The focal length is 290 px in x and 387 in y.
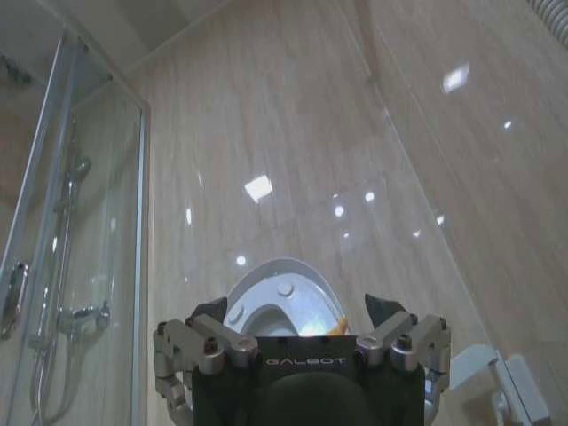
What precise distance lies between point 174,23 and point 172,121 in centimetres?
48.4

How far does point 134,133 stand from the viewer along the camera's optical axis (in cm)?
143.5

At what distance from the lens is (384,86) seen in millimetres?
1011

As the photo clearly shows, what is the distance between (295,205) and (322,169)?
144 millimetres

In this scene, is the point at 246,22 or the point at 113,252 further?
the point at 246,22

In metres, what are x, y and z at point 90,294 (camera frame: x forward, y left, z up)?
(0.969, 0.682, -0.192)

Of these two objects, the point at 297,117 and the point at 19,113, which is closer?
the point at 297,117

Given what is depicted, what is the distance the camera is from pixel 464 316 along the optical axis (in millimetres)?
765

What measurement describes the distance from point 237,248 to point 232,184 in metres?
0.227

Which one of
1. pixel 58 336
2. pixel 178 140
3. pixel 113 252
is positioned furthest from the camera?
pixel 178 140

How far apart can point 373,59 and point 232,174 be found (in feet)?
2.128

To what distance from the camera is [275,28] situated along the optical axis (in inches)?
56.12

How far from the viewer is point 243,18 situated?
1.537 m

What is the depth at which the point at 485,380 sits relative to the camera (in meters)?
0.660

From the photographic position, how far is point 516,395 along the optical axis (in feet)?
1.938

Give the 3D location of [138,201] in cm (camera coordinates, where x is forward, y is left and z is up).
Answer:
(129.4, 68.3, 5.9)

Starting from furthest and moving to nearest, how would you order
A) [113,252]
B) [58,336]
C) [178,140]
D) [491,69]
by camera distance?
1. [178,140]
2. [113,252]
3. [58,336]
4. [491,69]

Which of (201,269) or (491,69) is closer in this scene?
(491,69)

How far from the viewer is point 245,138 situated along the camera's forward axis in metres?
1.254

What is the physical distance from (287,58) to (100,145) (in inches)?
34.21

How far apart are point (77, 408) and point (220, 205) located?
26.27 inches

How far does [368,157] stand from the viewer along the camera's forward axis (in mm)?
1018

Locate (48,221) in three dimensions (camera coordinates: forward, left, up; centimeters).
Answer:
(88.2, 75.3, -0.5)
